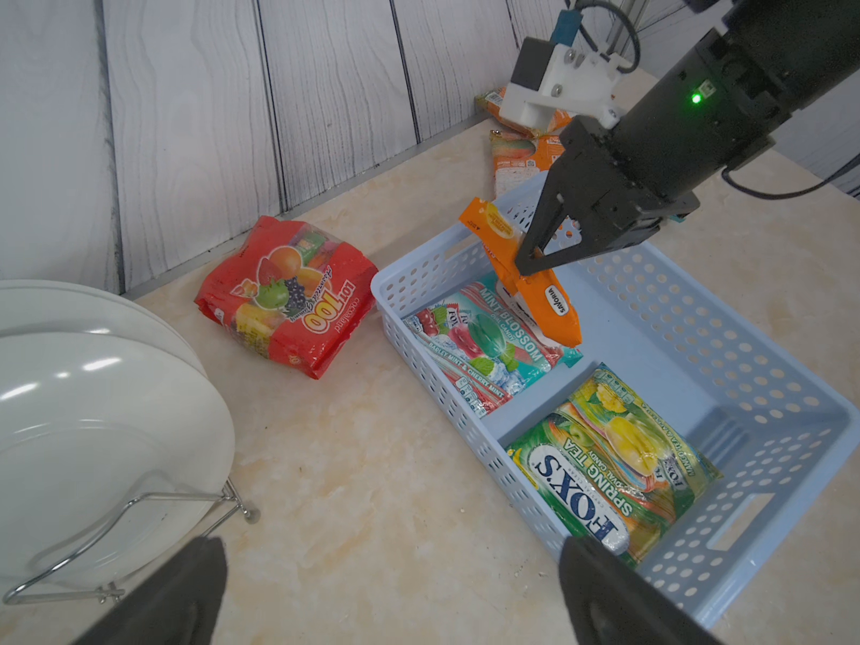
### gap between jaw tips and the basket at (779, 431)? Measure in mm. Number only.
424

### Is the orange candy bag at (538, 292) rightward of where the gripper currently is? (yes/no)
Yes.

### Compared with the jaws, is the white plate at (12, 437) on the left or the right?
left

### Would you say the red bag at (288, 294) is less than 200 mm from the gripper's fingertips? (yes/no)
No.

### gripper pushed 100 mm where it points... still short of the white plate at (12, 437)? (yes/no)
No.

